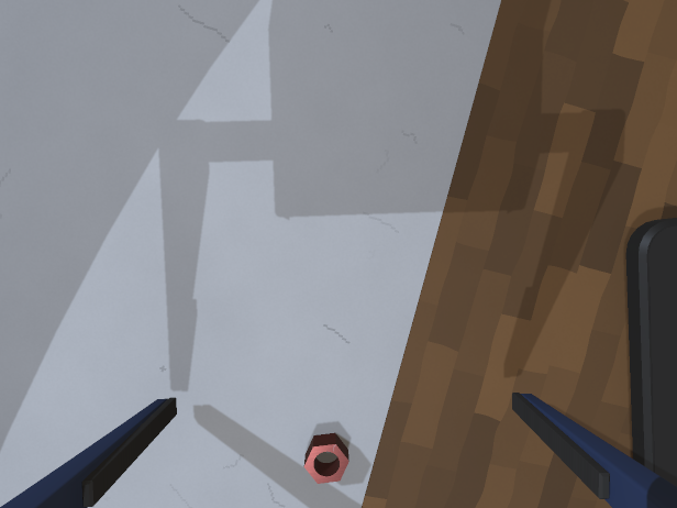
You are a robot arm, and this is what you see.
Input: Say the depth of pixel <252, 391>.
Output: I'd estimate 128 mm.
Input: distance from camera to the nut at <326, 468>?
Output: Depth: 128 mm.
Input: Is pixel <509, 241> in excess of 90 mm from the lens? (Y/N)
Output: Y
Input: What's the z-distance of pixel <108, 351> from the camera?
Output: About 125 mm.
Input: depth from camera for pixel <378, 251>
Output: Maybe 124 mm.
